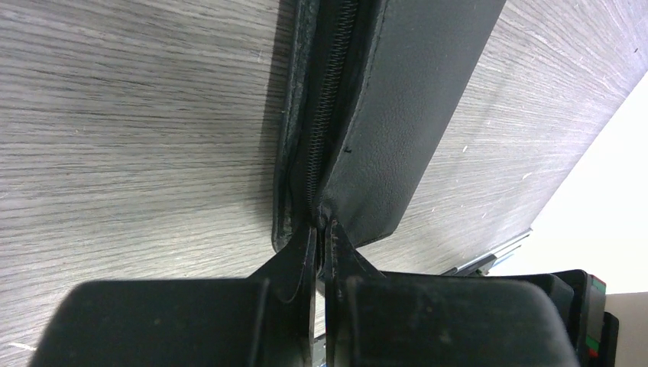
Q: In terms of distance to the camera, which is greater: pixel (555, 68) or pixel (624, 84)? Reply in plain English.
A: I'd go with pixel (624, 84).
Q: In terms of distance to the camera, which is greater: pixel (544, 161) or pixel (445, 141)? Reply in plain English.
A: I'd go with pixel (544, 161).
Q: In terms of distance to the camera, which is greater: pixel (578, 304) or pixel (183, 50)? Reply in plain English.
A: I'd go with pixel (578, 304).
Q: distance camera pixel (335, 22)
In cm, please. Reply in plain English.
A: It's about 11.6 cm away.
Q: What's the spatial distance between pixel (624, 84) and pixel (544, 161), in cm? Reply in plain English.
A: That's roughly 19.9 cm.
